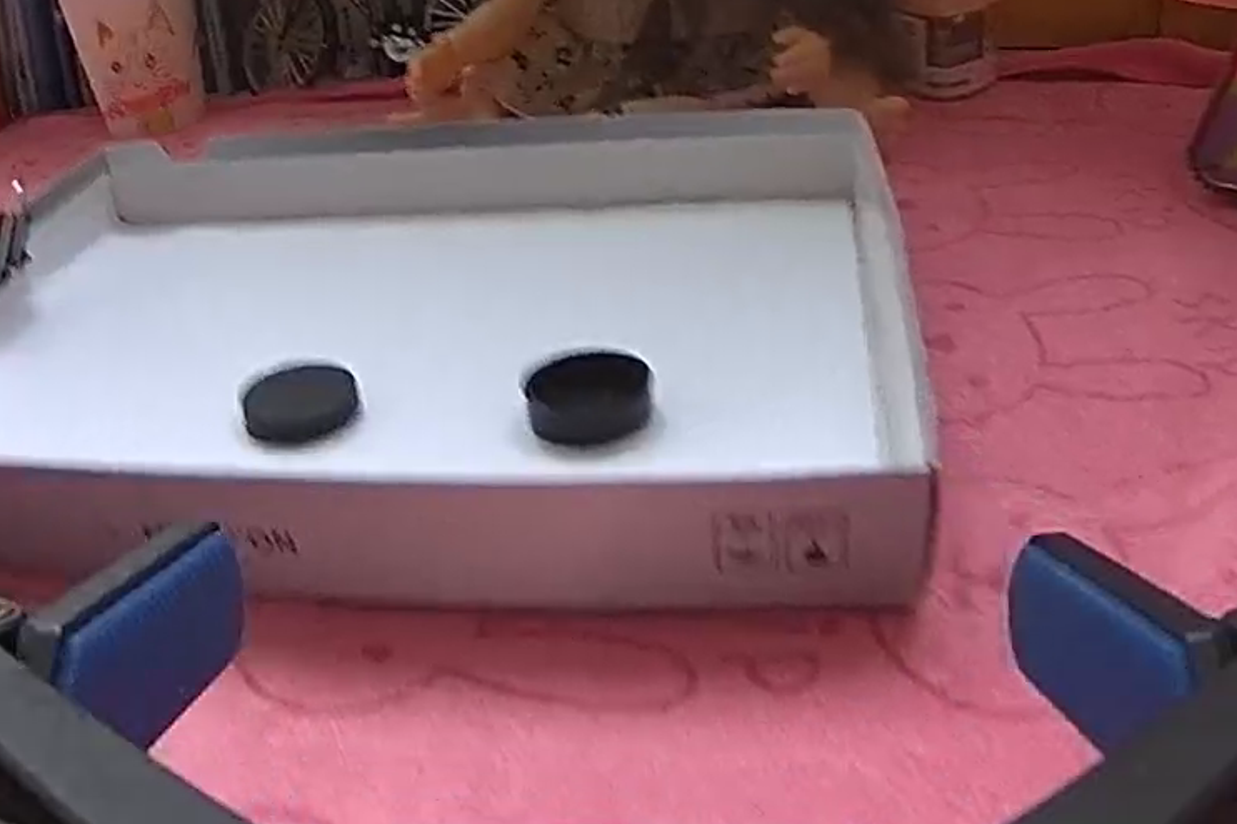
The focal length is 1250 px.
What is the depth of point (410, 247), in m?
0.43
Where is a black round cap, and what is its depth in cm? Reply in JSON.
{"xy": [590, 397], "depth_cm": 31.8}
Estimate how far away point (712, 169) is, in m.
0.45
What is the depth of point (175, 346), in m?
0.38
